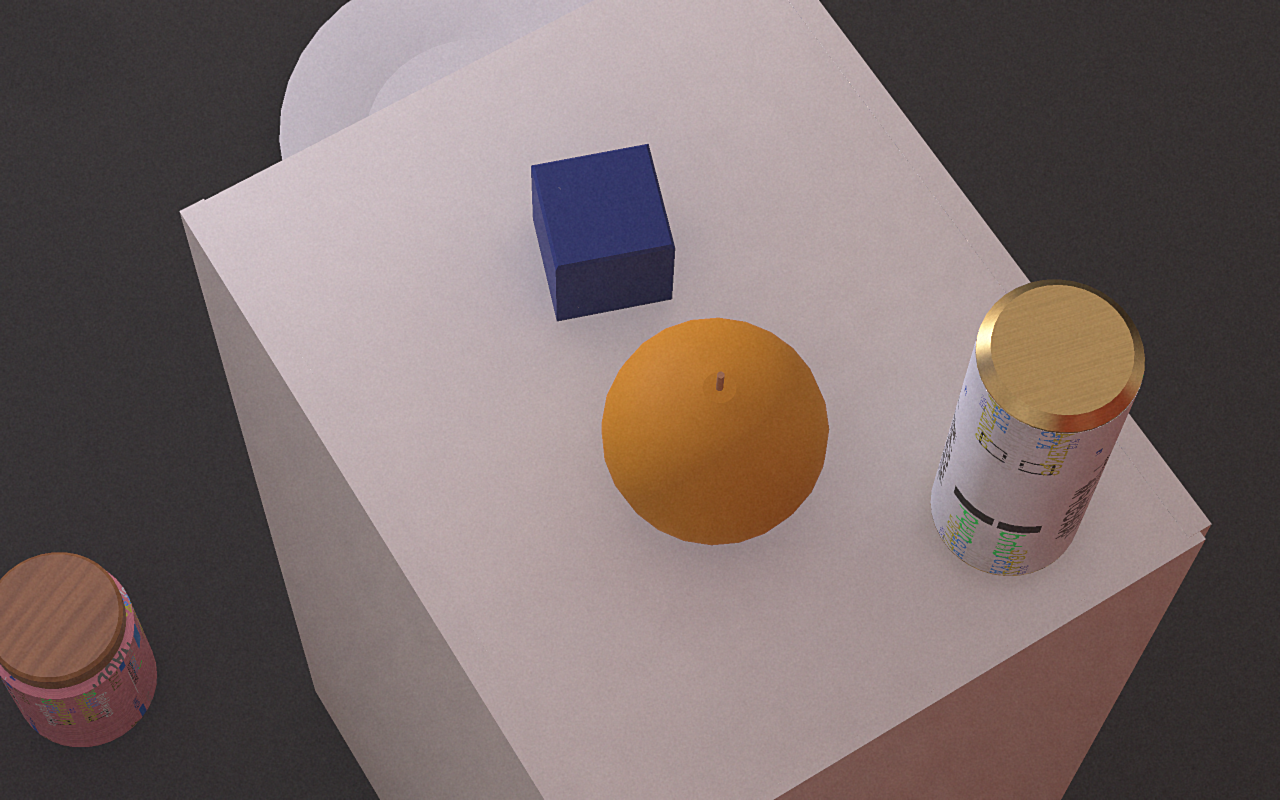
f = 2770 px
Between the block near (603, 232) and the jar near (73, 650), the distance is 0.57 metres.
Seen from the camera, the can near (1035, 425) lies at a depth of 0.86 metres.
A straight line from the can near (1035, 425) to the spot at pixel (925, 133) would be 0.86 metres long.
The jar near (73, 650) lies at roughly 1.44 metres from the camera.
